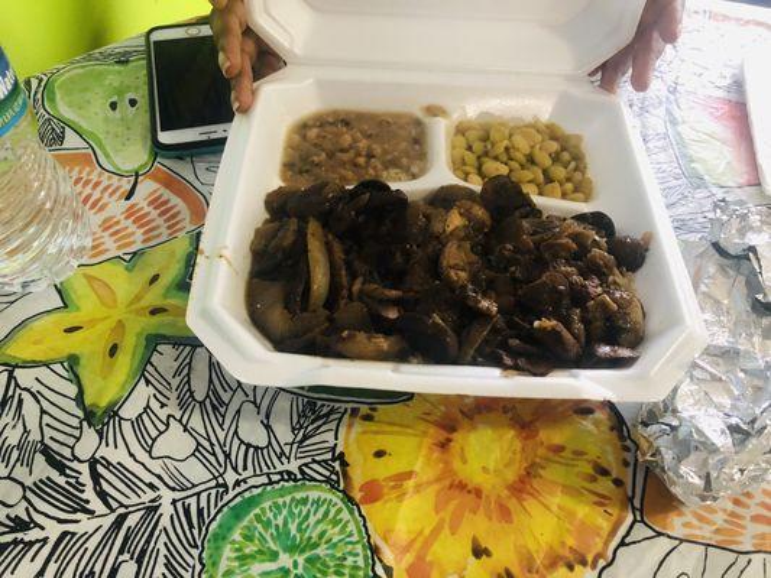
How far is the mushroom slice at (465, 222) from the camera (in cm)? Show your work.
Opposite edges: (444, 222), (491, 222)
Actual span parallel to the image plane ≈ 2.3 cm
Span in the image = 491 - 444 = 47 px
Focal length ≈ 620 px
Depth = focal length * actual span / span in the image = 620 * 2.3 / 47 = 30.3 cm
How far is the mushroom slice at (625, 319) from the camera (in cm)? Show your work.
Opposite edges: (625, 291), (630, 348)
Actual span parallel to the image plane ≈ 2.5 cm
Span in the image = sqrt((630 - 625)^2 + (348 - 291)^2) = 57 px
Depth = focal length * actual span / span in the image = 620 * 2.5 / 57 = 27.2 cm
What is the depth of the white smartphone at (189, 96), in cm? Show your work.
Opposite edges: (182, 22), (193, 152)
Actual span parallel to the image plane ≈ 7.9 cm
Span in the image = sqrt((193 - 182)^2 + (152 - 22)^2) = 130 px
Depth = focal length * actual span / span in the image = 620 * 7.9 / 130 = 37.7 cm
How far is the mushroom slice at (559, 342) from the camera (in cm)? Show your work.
Opposite edges: (537, 319), (575, 360)
Actual span parallel to the image plane ≈ 2.3 cm
Span in the image = sqrt((575 - 537)^2 + (360 - 319)^2) = 56 px
Depth = focal length * actual span / span in the image = 620 * 2.3 / 56 = 25.5 cm
